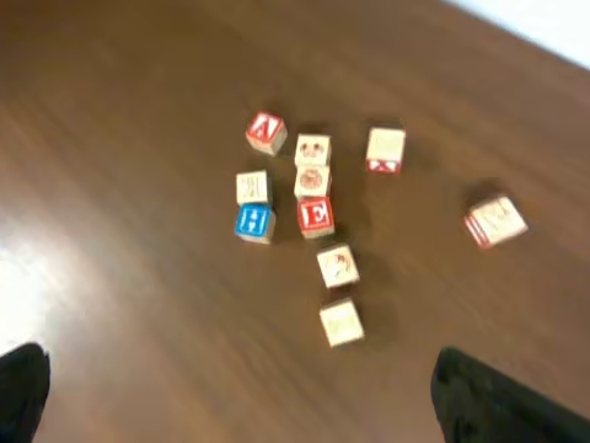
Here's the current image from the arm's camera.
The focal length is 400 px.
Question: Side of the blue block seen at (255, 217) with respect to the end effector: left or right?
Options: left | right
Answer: right

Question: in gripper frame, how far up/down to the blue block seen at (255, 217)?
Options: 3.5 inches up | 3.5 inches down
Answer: 3.5 inches down

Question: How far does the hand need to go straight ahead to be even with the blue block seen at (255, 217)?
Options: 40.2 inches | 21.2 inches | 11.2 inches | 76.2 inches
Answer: 11.2 inches

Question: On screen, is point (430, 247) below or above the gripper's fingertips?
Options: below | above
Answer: above

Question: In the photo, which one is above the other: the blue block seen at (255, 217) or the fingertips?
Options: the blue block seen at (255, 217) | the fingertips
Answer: the blue block seen at (255, 217)

